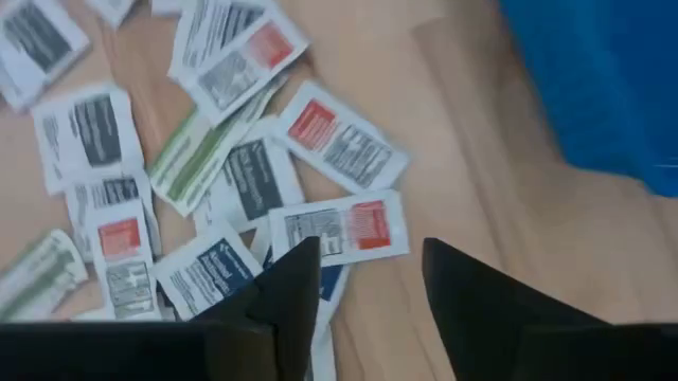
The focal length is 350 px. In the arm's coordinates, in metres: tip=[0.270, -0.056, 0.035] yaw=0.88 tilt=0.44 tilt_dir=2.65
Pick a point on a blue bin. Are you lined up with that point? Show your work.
Blue bin: at (596, 43)
Where the gripper would land: (371, 239)
Offset right in the picture ≈ 0.069 m
Offset up in the picture ≈ 0.064 m
Picture right, in the arm's axes = (cos(yaw), sin(yaw)) = (cos(0.88), sin(0.88)) = (0.637, 0.771)
Picture up, in the arm's axes = (-sin(yaw), cos(yaw)) = (-0.771, 0.637)
Move = offset right · picture right + offset up · picture up = 0.069 · (0.637, 0.771) + 0.064 · (-0.771, 0.637) = (-0.005, 0.094) m
Target = tip + move = (0.270, -0.056) + (-0.005, 0.094) = (0.265, 0.038) m
Length of the move = √((-0.005)² + 0.094²) = 0.094 m
Lined up (within 0.02 m)? 0.094 ≥ 0.02, so no
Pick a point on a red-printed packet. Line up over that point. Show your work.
Red-printed packet: at (356, 222)
Where the gripper would land: (371, 239)
Offset right in the picture ≈ -0.007 m
Offset up in the picture ≈ 0.007 m
Picture right, in the arm's axes = (cos(yaw), sin(yaw)) = (cos(0.88), sin(0.88)) = (0.637, 0.771)
Picture up, in the arm's axes = (-sin(yaw), cos(yaw)) = (-0.771, 0.637)
Move = offset right · picture right + offset up · picture up = -0.007 · (0.637, 0.771) + 0.007 · (-0.771, 0.637) = (-0.010, -0.001) m
Target = tip + move = (0.270, -0.056) + (-0.010, -0.001) = (0.260, -0.057) m
Length of the move = √((-0.010)² + (-0.001)²) = 0.010 m
Already lined up (within 0.02 m)? 0.010 < 0.02, so yes
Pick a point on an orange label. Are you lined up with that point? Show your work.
Orange label: at (119, 234)
Where the gripper would land: (371, 239)
Offset right in the picture ≈ -0.127 m
Offset up in the picture ≈ 0.000 m
Picture right, in the arm's axes = (cos(yaw), sin(yaw)) = (cos(0.88), sin(0.88)) = (0.637, 0.771)
Picture up, in the arm's axes = (-sin(yaw), cos(yaw)) = (-0.771, 0.637)
Move = offset right · picture right + offset up · picture up = -0.127 · (0.637, 0.771) + 0.000 · (-0.771, 0.637) = (-0.081, -0.098) m
Target = tip + move = (0.270, -0.056) + (-0.081, -0.098) = (0.189, -0.154) m
Length of the move = √((-0.081)² + (-0.098)²) = 0.127 m
Lined up (within 0.02 m)? 0.127 ≥ 0.02, so no
